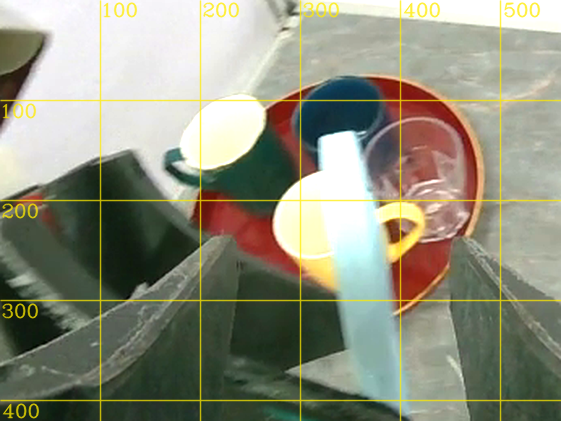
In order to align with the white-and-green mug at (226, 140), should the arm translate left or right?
left
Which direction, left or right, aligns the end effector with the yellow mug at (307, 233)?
left
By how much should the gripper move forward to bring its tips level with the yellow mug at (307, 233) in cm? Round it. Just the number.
20
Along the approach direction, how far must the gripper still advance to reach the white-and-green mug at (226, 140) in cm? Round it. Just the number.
31
